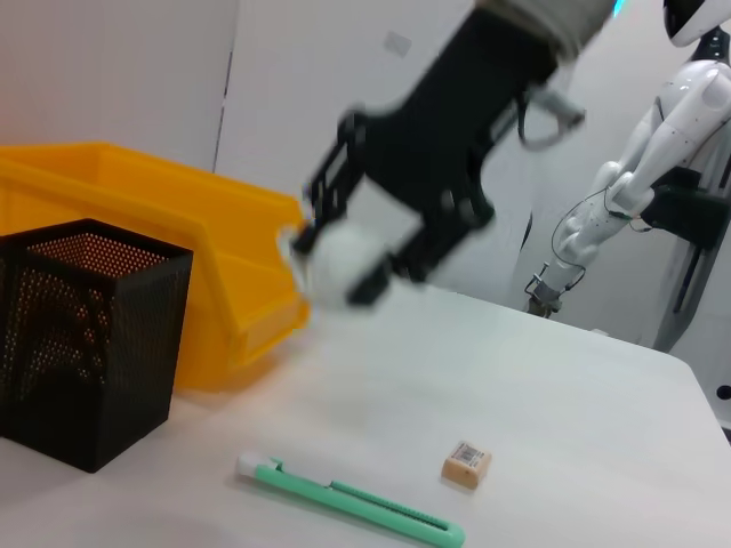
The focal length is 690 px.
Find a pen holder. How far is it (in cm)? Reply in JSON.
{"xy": [85, 344], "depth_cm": 34.1}
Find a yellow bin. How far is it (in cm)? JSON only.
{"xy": [171, 223], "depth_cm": 42.2}
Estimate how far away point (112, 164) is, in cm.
57.4
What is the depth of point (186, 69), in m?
0.757
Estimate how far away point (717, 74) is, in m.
1.758
